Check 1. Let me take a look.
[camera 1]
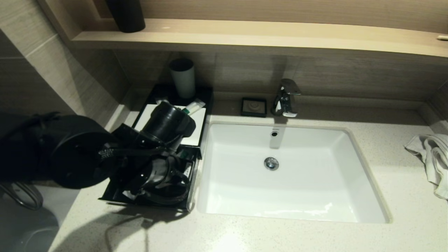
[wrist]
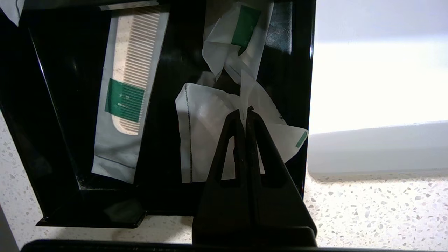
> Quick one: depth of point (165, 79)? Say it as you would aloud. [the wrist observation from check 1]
Seventeen centimetres
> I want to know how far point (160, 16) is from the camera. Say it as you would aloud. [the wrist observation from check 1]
Sixteen centimetres
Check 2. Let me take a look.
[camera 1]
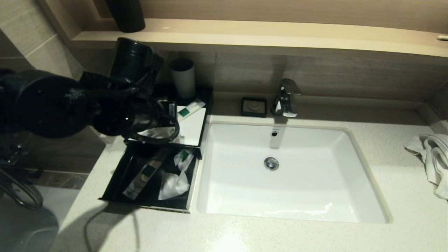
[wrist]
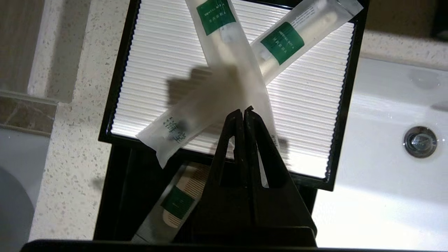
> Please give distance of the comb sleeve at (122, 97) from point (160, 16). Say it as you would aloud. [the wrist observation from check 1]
Seven centimetres
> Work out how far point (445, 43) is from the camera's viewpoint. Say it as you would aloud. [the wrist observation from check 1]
Fourteen centimetres
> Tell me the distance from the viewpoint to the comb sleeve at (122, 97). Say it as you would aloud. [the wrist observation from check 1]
Eighteen centimetres
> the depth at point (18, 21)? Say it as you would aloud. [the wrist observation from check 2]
Twenty-three centimetres
